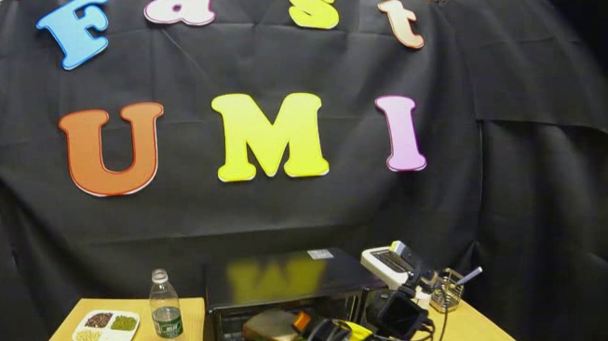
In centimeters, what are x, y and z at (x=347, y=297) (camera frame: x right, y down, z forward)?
(8.8, 23.7, 46.4)

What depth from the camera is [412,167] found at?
994mm

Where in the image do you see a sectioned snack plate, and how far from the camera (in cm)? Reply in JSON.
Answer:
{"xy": [106, 328], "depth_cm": 44.6}

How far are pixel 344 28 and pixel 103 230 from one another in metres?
1.10

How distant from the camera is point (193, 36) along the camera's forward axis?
31.09 inches

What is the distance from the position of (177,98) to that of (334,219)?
0.61 meters

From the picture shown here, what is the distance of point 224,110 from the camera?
827 millimetres

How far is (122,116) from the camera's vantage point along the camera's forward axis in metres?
0.71

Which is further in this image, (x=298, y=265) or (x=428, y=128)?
(x=428, y=128)

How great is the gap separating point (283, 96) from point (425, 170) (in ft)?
1.85

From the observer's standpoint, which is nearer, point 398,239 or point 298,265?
point 298,265

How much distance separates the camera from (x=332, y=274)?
1.694ft

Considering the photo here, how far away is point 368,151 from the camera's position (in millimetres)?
958

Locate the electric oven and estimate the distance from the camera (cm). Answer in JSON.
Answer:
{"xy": [284, 299], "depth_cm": 41.7}

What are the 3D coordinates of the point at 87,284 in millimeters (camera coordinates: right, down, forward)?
(-633, 377, 644)

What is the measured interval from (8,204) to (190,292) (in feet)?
2.12

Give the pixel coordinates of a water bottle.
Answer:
[167,314]

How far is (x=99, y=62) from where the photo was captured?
686 millimetres

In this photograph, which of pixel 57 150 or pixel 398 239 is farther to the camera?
pixel 398 239

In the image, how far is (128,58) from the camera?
0.72 metres
